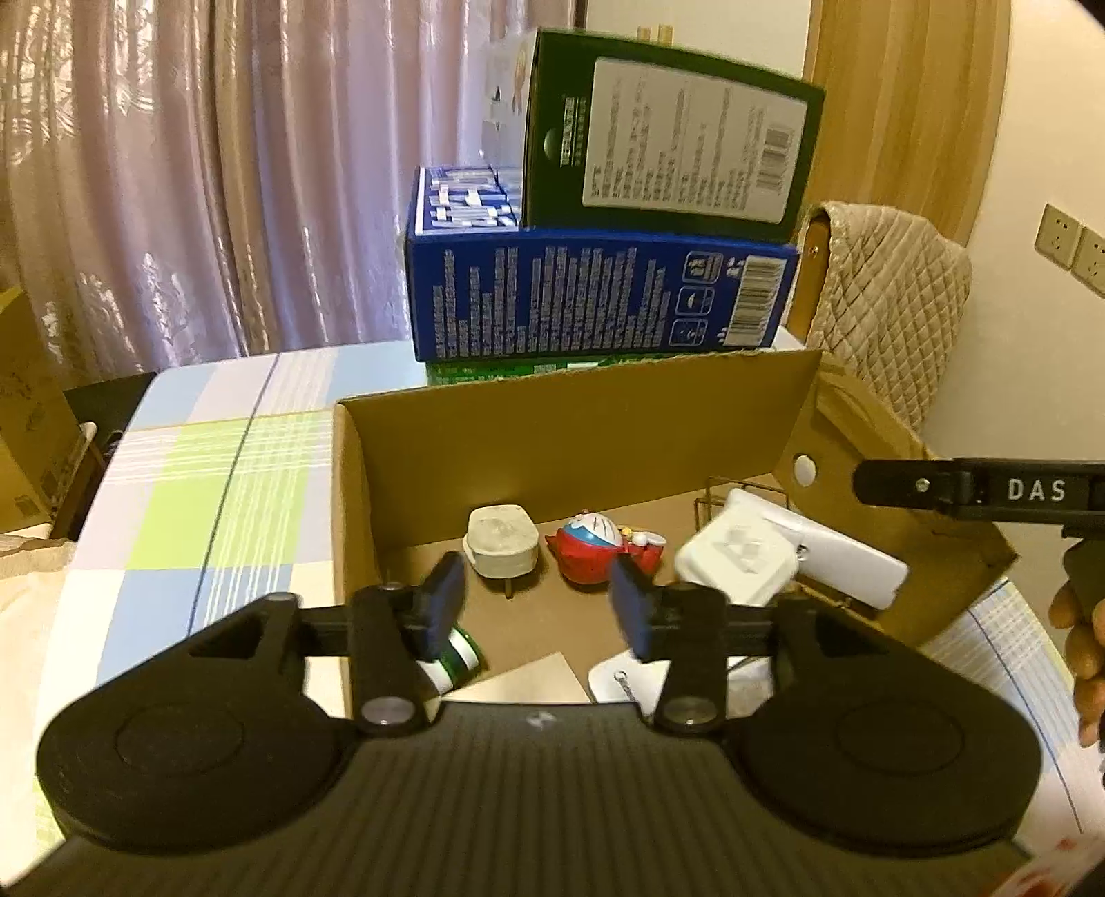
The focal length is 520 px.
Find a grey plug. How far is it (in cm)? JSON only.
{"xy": [498, 544], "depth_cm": 29.9}
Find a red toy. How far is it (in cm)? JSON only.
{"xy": [597, 548], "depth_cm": 30.3}
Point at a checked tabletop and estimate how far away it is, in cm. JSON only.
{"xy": [206, 483], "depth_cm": 36.4}
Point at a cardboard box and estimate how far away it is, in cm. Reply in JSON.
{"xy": [588, 428], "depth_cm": 31.4}
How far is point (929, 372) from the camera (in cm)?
70.0
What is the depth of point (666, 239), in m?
0.311
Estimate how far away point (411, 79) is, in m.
0.960
